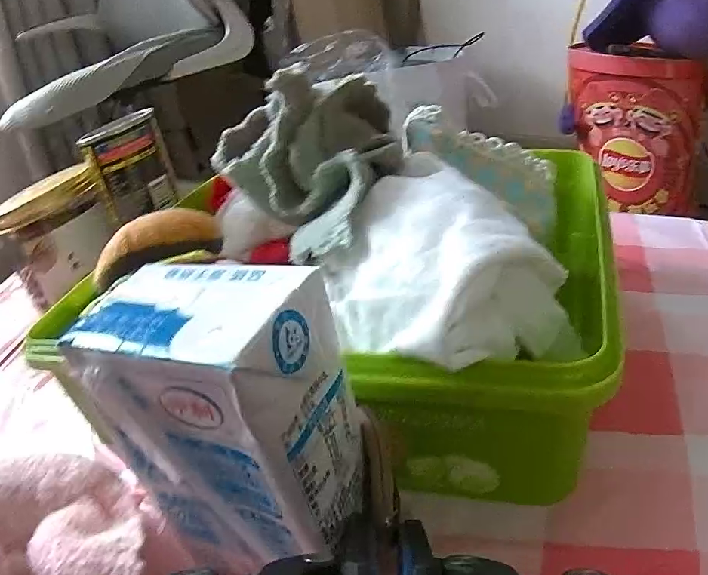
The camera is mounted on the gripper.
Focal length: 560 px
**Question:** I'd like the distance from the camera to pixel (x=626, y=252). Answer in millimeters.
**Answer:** That's 324 mm.

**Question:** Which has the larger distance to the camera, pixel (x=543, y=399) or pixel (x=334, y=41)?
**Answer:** I think pixel (x=334, y=41).

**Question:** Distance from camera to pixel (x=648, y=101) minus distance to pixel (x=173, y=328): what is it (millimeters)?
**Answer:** Close to 695 mm.

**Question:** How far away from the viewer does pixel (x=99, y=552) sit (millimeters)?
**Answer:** I'd say 152 mm.

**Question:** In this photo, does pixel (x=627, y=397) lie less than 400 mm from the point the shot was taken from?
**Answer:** yes

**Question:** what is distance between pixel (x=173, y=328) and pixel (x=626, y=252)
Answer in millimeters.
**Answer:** Around 291 mm.

